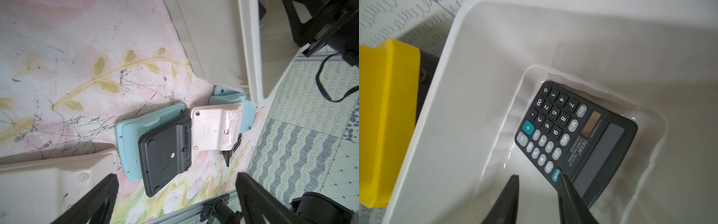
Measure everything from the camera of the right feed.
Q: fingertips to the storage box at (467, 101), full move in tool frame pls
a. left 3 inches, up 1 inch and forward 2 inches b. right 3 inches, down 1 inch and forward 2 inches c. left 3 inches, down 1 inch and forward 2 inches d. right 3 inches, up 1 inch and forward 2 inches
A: a. left 3 inches, up 1 inch and forward 2 inches
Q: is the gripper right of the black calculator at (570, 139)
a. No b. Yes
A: a. No
